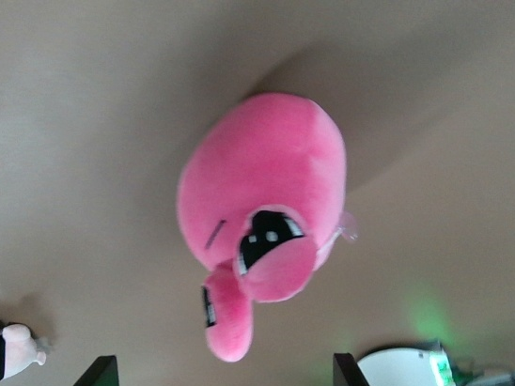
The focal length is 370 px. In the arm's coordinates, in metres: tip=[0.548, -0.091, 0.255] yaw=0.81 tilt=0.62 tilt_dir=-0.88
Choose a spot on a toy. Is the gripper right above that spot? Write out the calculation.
Toy: pixel (263, 206)
Spot straight below the gripper: (246, 195)
Offset right in the picture ≈ 0.013 m
Offset up in the picture ≈ 0.001 m
Picture right, in the arm's axes = (cos(yaw), sin(yaw)) = (cos(0.81), sin(0.81)) = (0.689, 0.724)
Picture up, in the arm's axes = (-sin(yaw), cos(yaw)) = (-0.724, 0.689)
Move = offset right × picture right + offset up × picture up = 0.013 × (0.689, 0.724) + 0.001 × (-0.724, 0.689) = (0.008, 0.010) m
Target = tip + move = (0.548, -0.091) + (0.008, 0.010) = (0.556, -0.081) m
Length of the move = √(0.008² + 0.010²) = 0.013 m
Lined up (within 0.02 m)? 0.013 < 0.02, so yes
